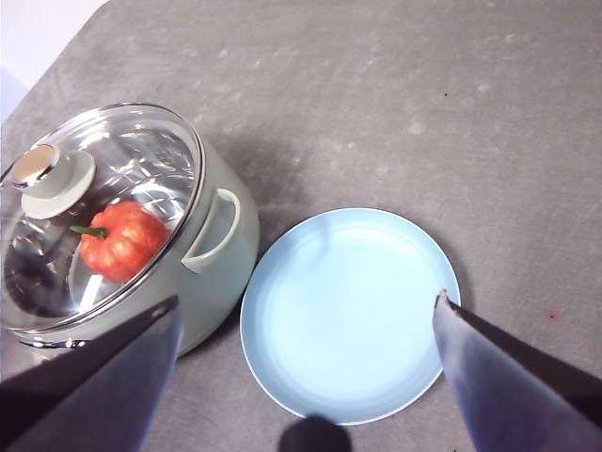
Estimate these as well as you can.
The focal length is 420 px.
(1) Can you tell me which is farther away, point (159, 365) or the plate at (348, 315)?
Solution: plate at (348, 315)
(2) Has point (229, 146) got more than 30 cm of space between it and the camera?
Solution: Yes
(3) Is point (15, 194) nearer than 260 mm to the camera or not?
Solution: No
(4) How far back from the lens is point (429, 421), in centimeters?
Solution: 33.2
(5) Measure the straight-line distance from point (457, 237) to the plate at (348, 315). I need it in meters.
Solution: 0.127
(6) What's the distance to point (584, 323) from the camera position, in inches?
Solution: 13.1
